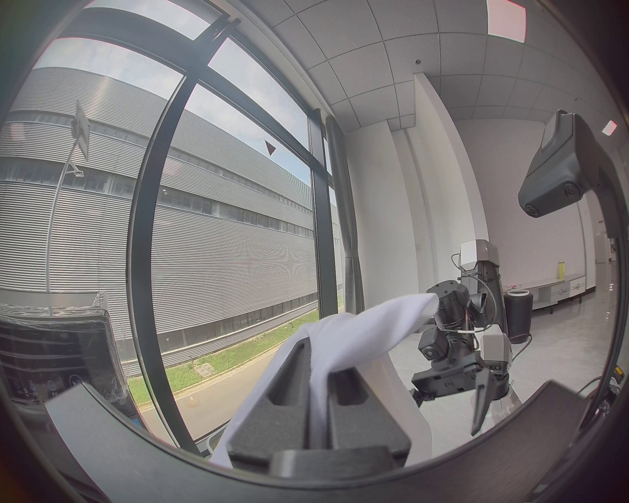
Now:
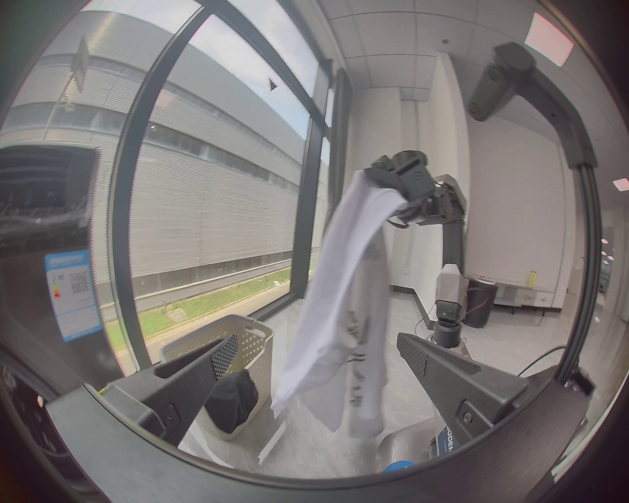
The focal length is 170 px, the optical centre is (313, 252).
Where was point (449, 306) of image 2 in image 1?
[497, 363]
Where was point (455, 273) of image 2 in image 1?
[498, 334]
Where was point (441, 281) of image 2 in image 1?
[484, 341]
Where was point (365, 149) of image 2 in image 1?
[371, 186]
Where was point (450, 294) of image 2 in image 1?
[496, 354]
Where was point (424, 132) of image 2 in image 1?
[423, 156]
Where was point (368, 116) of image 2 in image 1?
[366, 153]
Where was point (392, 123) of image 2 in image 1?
[391, 154]
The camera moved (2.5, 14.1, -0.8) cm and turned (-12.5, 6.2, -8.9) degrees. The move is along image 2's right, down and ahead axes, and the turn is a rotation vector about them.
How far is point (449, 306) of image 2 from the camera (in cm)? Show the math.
In image 1: (497, 363)
Lens distortion: too large to triangulate
Depth ≈ 36.8 cm
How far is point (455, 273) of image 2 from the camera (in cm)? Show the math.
In image 1: (498, 334)
Lens distortion: too large to triangulate
Depth ≈ 35.8 cm
